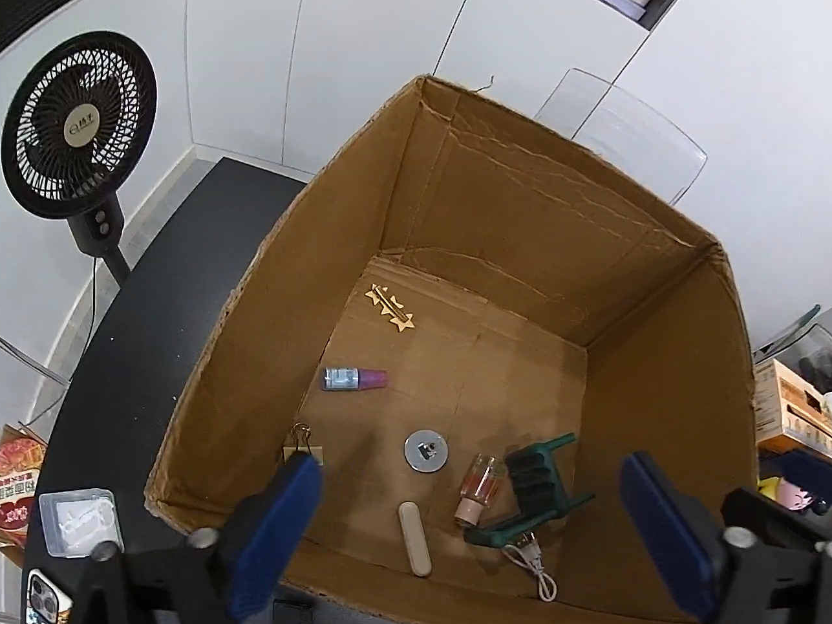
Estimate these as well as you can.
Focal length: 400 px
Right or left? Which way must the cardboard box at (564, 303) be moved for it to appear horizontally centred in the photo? left
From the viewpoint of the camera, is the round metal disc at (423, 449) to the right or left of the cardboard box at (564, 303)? left
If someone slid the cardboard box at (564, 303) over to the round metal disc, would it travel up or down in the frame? down
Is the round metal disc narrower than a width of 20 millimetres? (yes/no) No
